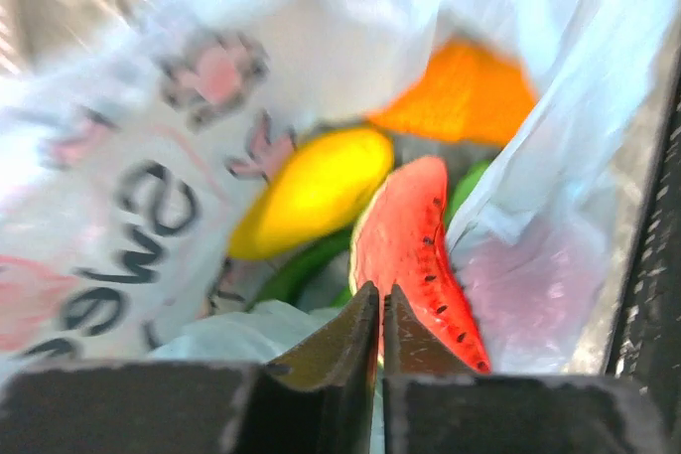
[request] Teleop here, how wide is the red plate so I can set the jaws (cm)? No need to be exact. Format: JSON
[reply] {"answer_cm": null}
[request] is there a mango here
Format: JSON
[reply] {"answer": true}
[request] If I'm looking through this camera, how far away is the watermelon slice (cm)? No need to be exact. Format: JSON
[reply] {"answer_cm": 22}
